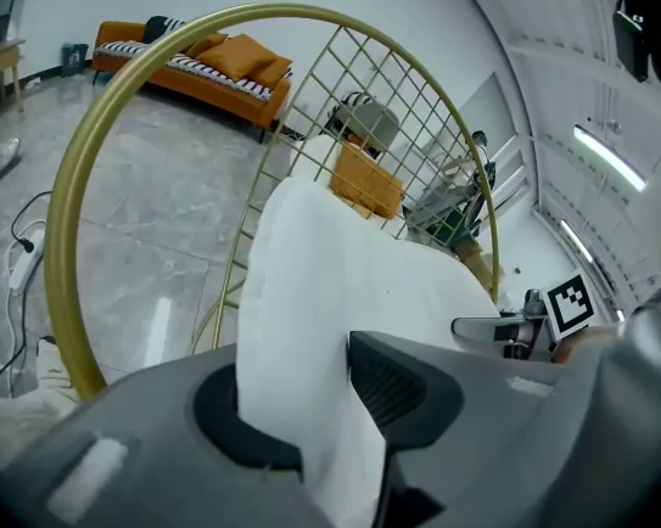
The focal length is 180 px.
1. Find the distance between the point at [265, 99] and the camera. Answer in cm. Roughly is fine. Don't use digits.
Ninety-five centimetres
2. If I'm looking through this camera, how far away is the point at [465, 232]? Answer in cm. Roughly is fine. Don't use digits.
Two hundred ninety-four centimetres
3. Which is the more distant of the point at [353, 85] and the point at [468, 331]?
The point at [353, 85]
